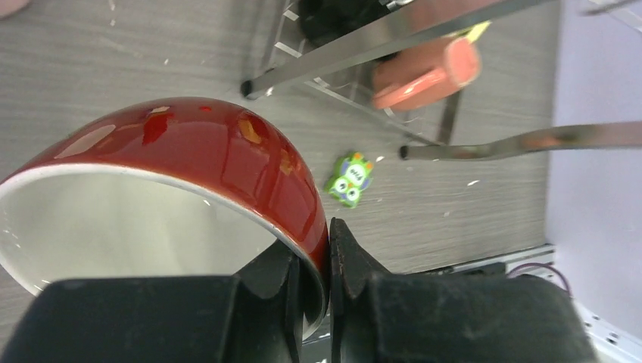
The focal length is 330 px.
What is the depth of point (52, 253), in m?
0.122
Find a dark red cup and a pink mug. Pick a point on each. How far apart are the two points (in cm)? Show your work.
Dark red cup: at (116, 215), depth ≈ 14.2 cm
Pink mug: at (435, 67), depth ≈ 34.6 cm
Difference in the image plane ≈ 25.2 cm
Depth difference = 34.6 - 14.2 = 20.4 cm
Straight-line distance = sqrt(difference in the image plane^2 + depth difference^2) = sqrt(25.2^2 + 20.4^2) = 32.4 cm
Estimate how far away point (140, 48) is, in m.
0.329
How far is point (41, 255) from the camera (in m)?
0.119
